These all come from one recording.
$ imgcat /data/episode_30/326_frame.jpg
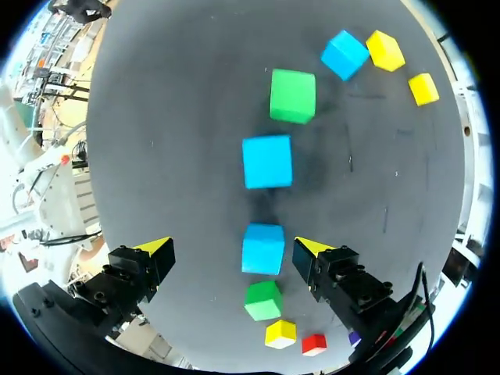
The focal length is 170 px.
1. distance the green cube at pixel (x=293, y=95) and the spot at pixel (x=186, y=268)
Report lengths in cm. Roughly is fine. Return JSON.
{"value_cm": 19}
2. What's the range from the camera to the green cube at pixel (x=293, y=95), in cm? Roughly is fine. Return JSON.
{"value_cm": 9}
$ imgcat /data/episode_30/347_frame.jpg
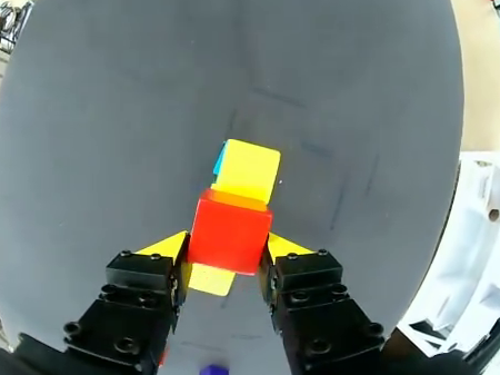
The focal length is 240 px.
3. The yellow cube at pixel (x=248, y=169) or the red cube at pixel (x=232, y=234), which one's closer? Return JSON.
{"value": "red cube"}
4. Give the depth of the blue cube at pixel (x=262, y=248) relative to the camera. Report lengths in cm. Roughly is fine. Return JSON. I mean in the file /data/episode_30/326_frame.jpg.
{"value_cm": 11}
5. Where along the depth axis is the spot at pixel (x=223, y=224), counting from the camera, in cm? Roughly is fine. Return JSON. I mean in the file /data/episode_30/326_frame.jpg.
{"value_cm": 14}
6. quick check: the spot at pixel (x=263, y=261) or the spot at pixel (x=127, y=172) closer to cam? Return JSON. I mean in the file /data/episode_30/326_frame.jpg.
{"value": "spot at pixel (x=263, y=261)"}
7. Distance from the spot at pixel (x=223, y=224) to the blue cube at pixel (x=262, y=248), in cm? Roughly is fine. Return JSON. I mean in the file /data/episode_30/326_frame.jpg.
{"value_cm": 5}
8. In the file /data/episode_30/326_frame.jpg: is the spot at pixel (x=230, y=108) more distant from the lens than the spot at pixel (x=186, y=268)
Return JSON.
{"value": false}
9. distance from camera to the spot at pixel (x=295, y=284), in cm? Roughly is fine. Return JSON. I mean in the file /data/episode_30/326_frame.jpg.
{"value_cm": 14}
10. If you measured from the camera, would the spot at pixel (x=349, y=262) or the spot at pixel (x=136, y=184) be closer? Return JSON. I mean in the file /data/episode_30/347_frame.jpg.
{"value": "spot at pixel (x=136, y=184)"}
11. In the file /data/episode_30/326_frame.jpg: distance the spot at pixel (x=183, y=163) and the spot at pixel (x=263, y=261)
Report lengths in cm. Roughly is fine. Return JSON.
{"value_cm": 11}
